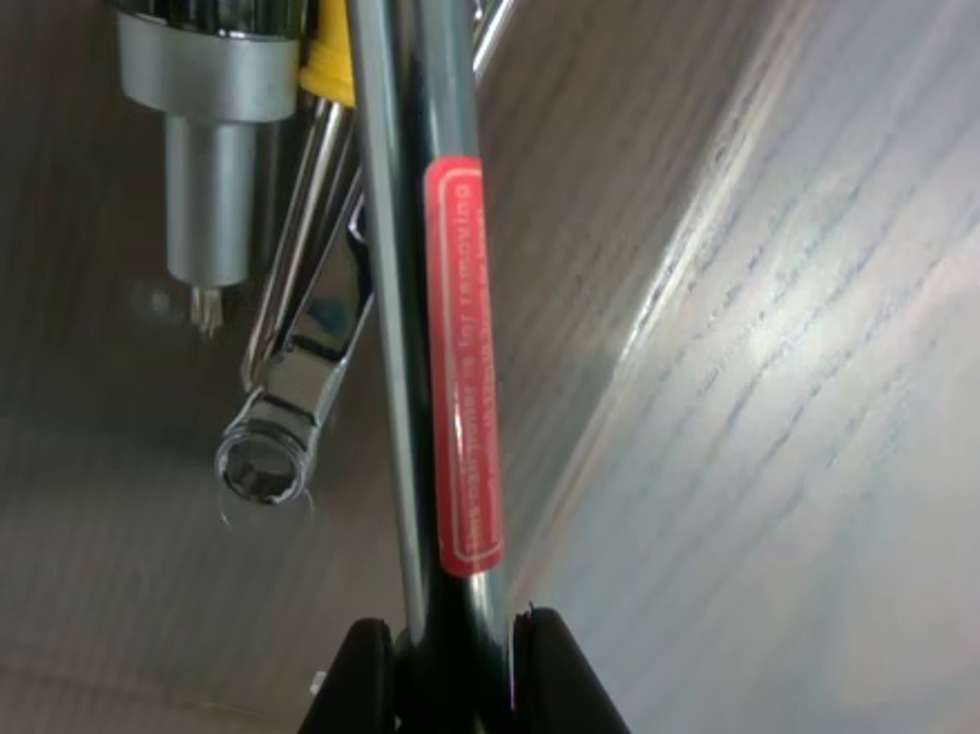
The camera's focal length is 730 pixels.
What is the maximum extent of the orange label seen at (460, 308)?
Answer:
At full length, the orange label seen at (460, 308) measures close to 0.042 meters.
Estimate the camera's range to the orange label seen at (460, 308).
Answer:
Looking through the camera, the orange label seen at (460, 308) is about 0.070 meters away.
